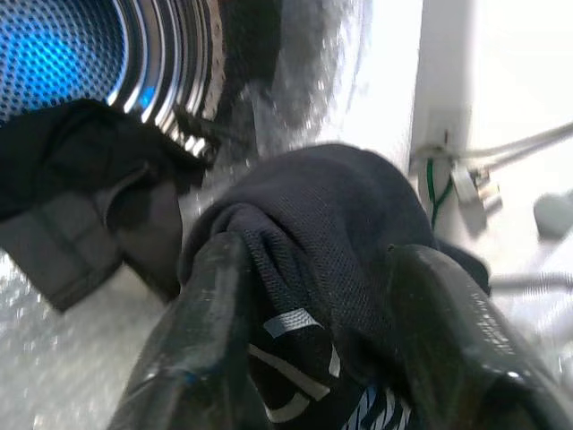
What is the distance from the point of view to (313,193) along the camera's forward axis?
0.341 feet

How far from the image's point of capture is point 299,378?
100 millimetres

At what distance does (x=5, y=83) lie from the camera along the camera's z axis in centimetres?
56.2

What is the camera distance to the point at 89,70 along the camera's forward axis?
2.028 feet

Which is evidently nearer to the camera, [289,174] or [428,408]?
[428,408]

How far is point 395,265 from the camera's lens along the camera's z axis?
0.10 metres

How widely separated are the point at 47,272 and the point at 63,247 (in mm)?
15

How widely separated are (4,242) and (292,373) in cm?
17.3

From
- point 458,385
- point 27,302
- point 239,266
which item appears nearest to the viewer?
point 458,385

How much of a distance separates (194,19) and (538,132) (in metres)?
0.54

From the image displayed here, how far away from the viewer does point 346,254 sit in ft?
0.32

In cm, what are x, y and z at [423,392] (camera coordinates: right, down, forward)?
(2.7, 3.5, 7.1)

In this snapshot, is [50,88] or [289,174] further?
[50,88]

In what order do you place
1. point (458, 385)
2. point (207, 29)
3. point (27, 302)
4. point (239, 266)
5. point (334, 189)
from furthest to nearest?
point (207, 29)
point (27, 302)
point (334, 189)
point (239, 266)
point (458, 385)

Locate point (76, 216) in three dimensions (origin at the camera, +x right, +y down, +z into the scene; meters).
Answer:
(-0.119, 0.000, 0.202)

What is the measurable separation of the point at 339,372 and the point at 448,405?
3.8 centimetres

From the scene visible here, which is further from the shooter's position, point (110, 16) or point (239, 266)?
point (110, 16)

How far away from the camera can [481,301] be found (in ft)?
0.22

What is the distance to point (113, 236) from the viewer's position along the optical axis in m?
0.20

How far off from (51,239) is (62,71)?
54.3 cm

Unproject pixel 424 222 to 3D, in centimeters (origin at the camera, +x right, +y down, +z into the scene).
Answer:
(4.7, 0.2, 12.4)

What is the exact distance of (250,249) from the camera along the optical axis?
0.310 ft

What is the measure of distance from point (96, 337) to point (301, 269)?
162mm
